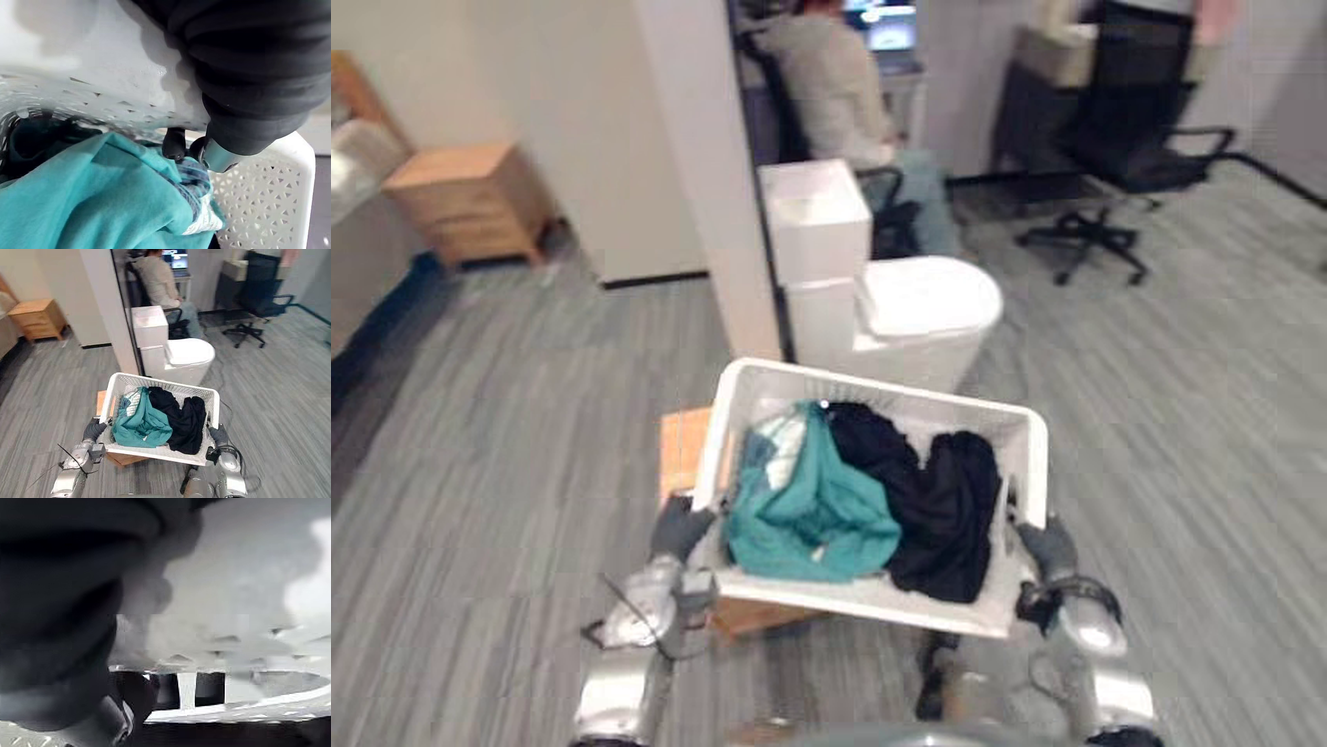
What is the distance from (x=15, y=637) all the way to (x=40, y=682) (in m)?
0.014

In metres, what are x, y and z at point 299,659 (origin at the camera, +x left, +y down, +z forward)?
(-0.035, 0.009, 0.086)

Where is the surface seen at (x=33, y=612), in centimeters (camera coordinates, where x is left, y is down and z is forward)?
(1.9, -0.1, 5.3)

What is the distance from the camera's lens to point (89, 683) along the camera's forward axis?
7.4 cm

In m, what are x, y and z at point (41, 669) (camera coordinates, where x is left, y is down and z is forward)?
(0.023, 0.009, 0.064)

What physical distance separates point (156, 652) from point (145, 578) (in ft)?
0.087

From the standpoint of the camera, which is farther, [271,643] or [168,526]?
[271,643]

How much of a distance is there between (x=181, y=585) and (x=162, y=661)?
3.3 centimetres

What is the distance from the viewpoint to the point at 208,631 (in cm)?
8.0

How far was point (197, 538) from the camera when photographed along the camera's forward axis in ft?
0.209

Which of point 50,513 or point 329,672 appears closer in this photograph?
point 50,513

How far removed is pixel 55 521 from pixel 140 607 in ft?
0.118

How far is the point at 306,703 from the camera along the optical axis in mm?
129

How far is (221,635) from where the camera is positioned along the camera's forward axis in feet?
0.261

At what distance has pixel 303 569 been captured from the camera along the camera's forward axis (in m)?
0.060

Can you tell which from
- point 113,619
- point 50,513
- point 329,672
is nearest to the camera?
point 50,513

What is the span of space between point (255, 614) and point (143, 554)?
0.025 metres

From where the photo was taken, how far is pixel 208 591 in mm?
70

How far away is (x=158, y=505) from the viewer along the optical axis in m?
0.052

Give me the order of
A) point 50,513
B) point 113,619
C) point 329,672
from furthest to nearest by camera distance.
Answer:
point 329,672, point 113,619, point 50,513

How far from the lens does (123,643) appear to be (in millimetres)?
92

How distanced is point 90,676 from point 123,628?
0.058ft
